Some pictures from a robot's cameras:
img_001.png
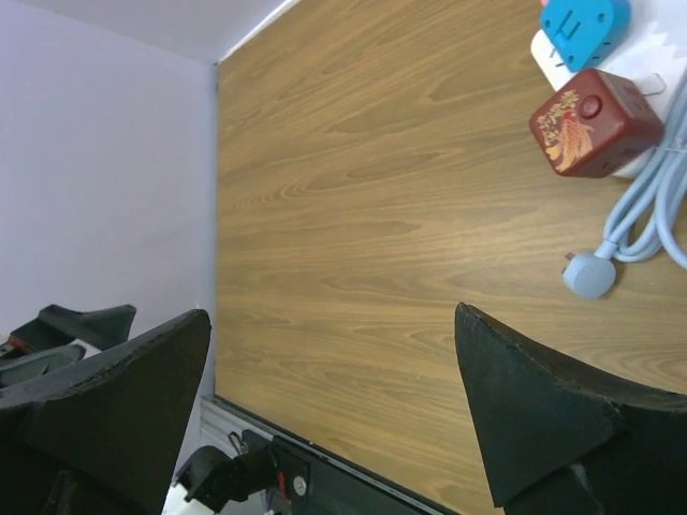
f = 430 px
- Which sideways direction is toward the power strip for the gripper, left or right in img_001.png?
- right
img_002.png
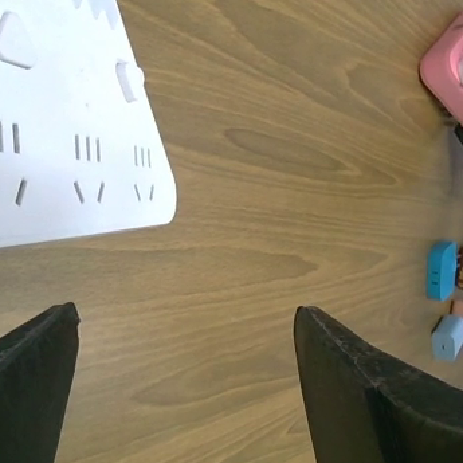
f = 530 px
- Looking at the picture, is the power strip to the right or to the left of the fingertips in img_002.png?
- left
